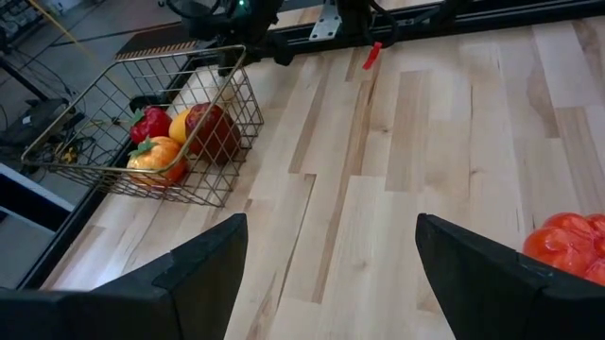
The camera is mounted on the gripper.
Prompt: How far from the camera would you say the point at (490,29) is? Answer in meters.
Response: 0.464 m

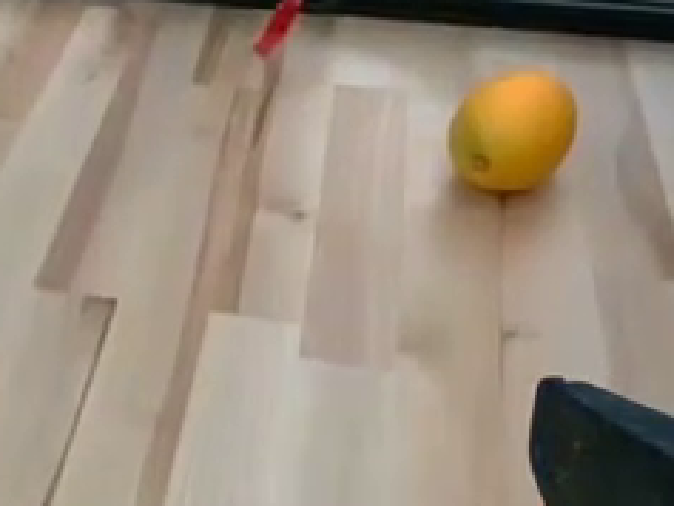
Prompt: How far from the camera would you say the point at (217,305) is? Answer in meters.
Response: 0.434 m

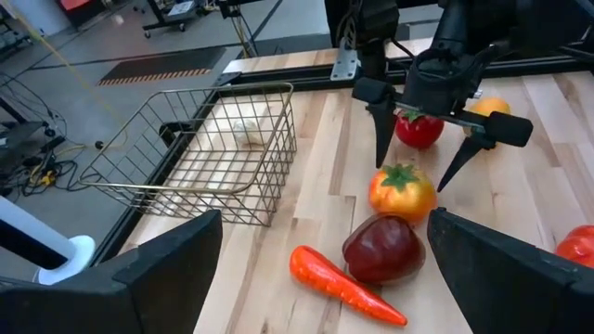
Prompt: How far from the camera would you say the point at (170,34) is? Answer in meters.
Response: 3.867 m

